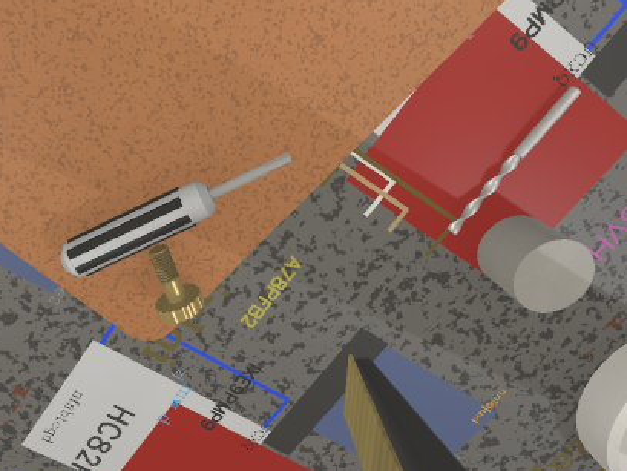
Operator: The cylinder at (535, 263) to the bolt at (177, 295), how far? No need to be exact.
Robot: 13 cm
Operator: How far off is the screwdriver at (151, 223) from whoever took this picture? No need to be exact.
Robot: 16 cm
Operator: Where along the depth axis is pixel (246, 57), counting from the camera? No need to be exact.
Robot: 16 cm
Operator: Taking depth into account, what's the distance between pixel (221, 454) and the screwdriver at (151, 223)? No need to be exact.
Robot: 13 cm
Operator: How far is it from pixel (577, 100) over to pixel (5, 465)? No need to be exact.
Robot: 29 cm
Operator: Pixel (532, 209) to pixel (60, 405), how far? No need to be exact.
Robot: 22 cm
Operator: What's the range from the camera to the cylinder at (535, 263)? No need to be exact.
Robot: 19 cm
